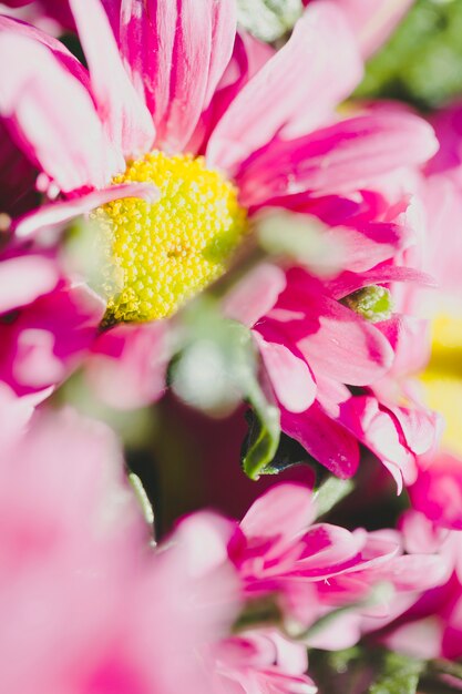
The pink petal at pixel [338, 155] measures 0.6 centimeters across.
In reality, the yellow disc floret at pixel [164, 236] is 1.2 centimeters wide.
